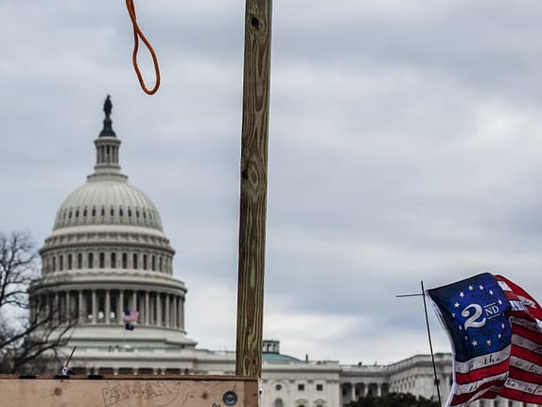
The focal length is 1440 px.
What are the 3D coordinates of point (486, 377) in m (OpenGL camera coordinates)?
(1.65, -1.33, -11.17)

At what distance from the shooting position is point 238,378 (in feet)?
15.9

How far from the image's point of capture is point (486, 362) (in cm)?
1128

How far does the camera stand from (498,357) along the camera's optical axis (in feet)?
37.0

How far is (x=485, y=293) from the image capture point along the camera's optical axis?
11.4 metres

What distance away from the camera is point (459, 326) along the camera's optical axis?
447 inches

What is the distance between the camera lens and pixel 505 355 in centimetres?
1128

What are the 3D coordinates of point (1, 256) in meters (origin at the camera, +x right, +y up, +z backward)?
(-10.70, -2.08, -56.39)

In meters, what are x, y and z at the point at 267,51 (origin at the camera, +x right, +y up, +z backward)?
(-0.02, 0.58, -5.49)

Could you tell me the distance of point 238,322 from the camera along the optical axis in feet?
17.5

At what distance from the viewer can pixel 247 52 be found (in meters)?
5.47

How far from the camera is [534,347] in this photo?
37.9 feet
